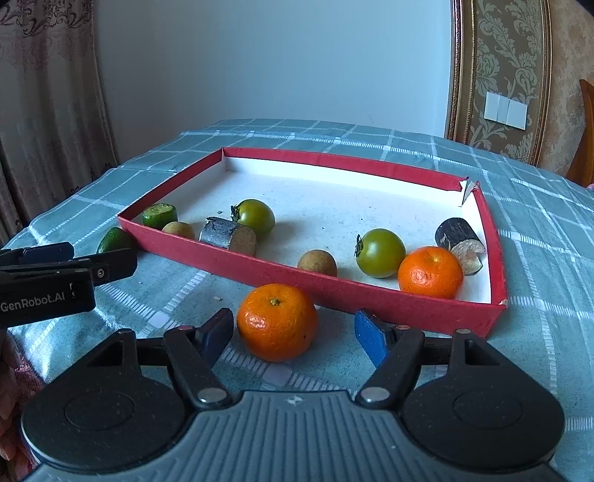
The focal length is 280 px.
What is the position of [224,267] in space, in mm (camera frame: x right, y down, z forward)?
(-48, 13, 186)

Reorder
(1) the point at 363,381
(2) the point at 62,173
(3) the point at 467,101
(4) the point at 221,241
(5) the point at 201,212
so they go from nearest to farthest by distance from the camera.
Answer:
(1) the point at 363,381 → (4) the point at 221,241 → (5) the point at 201,212 → (3) the point at 467,101 → (2) the point at 62,173

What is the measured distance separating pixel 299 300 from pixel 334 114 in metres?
0.785

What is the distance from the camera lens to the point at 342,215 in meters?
0.262

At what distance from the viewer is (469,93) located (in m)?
0.590

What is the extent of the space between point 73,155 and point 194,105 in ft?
1.626

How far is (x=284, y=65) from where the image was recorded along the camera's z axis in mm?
712

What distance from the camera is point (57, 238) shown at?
25.8cm

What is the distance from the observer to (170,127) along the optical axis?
2.860ft

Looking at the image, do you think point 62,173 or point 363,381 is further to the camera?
point 62,173

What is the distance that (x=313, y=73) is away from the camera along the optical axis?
715mm

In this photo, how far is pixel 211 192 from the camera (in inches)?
12.36

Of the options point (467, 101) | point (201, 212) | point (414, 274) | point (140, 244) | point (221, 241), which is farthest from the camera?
point (467, 101)

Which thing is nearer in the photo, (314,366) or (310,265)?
(314,366)

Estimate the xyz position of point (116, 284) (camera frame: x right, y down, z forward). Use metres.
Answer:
(-0.149, 0.031, 0.196)

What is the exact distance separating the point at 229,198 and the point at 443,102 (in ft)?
2.502

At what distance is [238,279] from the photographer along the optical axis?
191 millimetres

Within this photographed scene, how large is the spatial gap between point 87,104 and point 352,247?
3.707 ft

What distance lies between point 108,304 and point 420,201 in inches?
12.37

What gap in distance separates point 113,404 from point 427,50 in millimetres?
932

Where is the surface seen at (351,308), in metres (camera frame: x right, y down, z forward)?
(0.034, 0.037, 0.164)

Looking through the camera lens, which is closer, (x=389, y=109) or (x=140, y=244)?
(x=140, y=244)

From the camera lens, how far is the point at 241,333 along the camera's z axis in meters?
0.139
